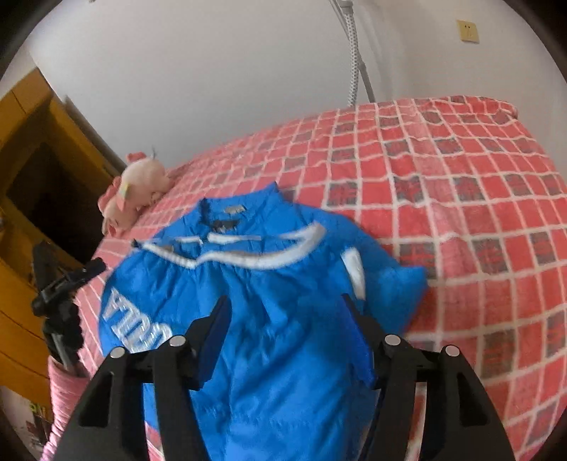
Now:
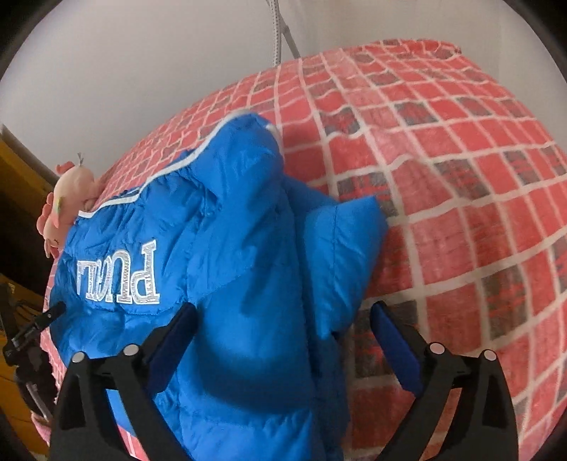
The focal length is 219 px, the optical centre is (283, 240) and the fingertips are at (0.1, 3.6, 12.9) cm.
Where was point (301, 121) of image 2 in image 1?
[378, 180]
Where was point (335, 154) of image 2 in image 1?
[402, 220]
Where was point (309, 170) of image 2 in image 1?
[380, 229]
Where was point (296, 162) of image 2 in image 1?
[370, 219]
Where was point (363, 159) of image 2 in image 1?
[421, 229]
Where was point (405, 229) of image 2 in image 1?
[439, 290]
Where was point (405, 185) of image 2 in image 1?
[448, 256]
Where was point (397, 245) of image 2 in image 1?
[431, 301]
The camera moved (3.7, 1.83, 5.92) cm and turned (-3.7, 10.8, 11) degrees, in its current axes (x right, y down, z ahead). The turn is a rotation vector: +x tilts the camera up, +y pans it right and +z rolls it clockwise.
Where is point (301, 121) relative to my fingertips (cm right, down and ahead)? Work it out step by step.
Match in image 1: (378, 180)
Lens distortion: too large to triangulate
Depth by eye ≈ 22.3 cm
Right of the camera ≈ 2.1 cm
Down from the camera ≈ -13.6 cm
Offset = (right, down, depth) - fingertips = (2.1, -13.6, 22.3) - (0.1, 3.6, 12.9) = (2.0, -17.2, 9.4) cm
Between the fingers? no
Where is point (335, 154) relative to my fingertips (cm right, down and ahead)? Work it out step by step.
Match in image 1: (402, 220)
Lens distortion: large, but it has little effect on this depth
With the camera's turn undone = (402, 220) rotated by (3.7, -10.8, -11) degrees = (347, 191)
Disparity in y = 191 - 154 = 37 px
Pixels from centre = 191 - 240 = -49 px
Depth = (focal length · move down - pixels from centre · move ahead) / disparity = (219 · 1.83 - (-49) · 5.92) / 37 = (400.77 - (-290.08)) / 37 = 690.85 / 37 = 18.7 cm
Right of the camera ≈ 4.9 cm
Down from the camera ≈ -8.0 cm
Offset = (right, down, depth) - fingertips = (4.9, -8.0, 18.7) - (0.1, 3.6, 12.9) = (4.8, -11.6, 5.8) cm
Between the fingers? no
